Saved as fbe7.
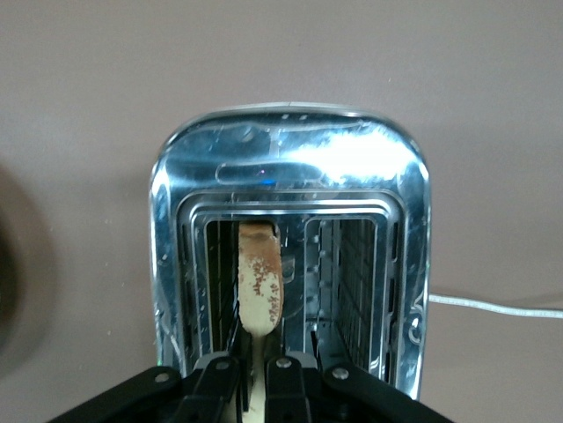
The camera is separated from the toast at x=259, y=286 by 146 millimetres.
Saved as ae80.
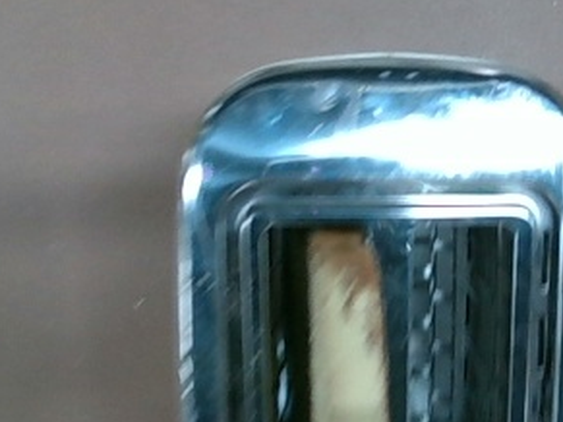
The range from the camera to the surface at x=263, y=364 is 276 millimetres.
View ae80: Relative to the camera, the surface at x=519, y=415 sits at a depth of 274 millimetres.
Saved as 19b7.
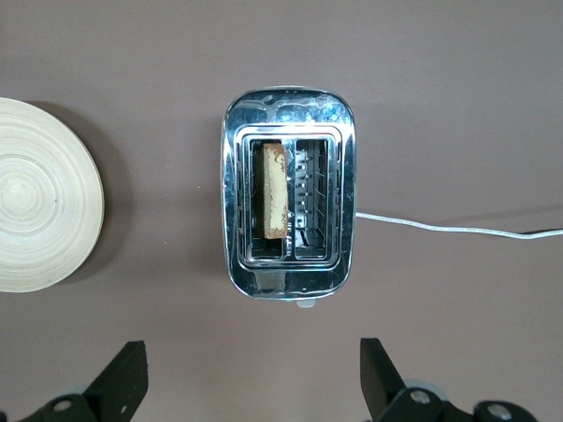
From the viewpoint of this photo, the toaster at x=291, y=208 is 419 millimetres away.
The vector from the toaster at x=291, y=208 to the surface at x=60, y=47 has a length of 449 millimetres.
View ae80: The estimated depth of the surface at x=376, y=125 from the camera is 256 millimetres.
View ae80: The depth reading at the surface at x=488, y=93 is 254 millimetres.
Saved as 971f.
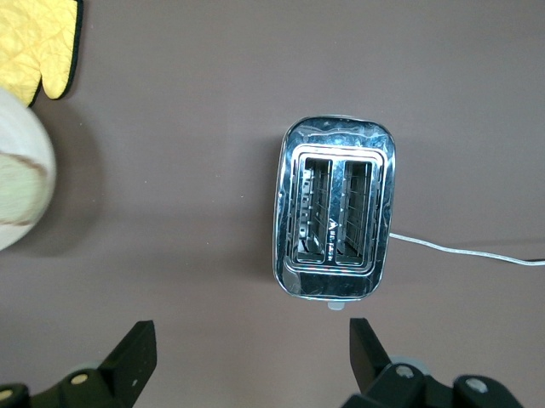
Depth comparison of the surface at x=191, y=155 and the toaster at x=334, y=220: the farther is the surface at x=191, y=155.
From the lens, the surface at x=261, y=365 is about 643 millimetres away.
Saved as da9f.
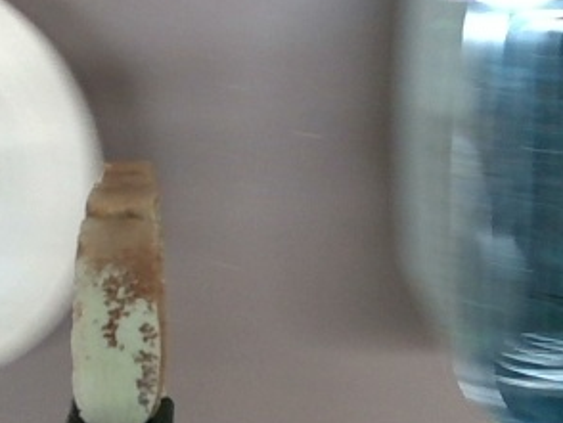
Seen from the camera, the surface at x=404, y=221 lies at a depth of 523 millimetres.
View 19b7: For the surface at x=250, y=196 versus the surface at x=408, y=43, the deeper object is the surface at x=408, y=43.
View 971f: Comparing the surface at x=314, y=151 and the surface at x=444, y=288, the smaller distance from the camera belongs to the surface at x=314, y=151.
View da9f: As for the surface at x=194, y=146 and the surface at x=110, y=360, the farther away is the surface at x=194, y=146.
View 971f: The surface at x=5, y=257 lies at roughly 621 millimetres from the camera.
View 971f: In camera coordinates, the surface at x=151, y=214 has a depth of 614 millimetres.
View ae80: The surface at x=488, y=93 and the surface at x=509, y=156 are 22 millimetres apart.
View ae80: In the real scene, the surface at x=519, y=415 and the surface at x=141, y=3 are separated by 306 millimetres, point to point.
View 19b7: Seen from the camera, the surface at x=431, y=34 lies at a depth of 558 millimetres.
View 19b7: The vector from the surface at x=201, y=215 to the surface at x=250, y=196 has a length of 203 millimetres.
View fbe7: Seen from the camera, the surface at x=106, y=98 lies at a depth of 333 millimetres.
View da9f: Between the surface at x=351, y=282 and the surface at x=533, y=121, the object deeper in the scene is the surface at x=351, y=282.
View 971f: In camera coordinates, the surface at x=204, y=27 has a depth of 586 millimetres.
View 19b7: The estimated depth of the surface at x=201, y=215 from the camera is 596 millimetres.
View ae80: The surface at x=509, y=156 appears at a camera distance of 253 millimetres.
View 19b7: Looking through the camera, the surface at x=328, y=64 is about 562 millimetres away.
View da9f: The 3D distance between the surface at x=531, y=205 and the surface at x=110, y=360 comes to 239 millimetres.
